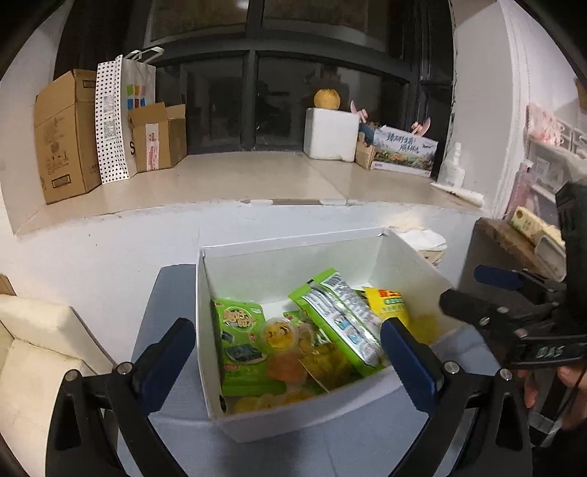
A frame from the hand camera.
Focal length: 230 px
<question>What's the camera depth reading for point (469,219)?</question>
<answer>Approximately 49 cm.</answer>
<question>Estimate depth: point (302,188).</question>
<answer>Approximately 44 cm.</answer>
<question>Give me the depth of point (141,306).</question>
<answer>Approximately 45 cm.</answer>
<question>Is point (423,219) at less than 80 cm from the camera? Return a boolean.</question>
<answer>True</answer>
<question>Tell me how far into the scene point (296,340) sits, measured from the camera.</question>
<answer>Approximately 26 cm.</answer>
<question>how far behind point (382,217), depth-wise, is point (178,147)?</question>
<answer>Approximately 19 cm.</answer>
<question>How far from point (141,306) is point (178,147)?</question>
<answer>Approximately 51 cm.</answer>
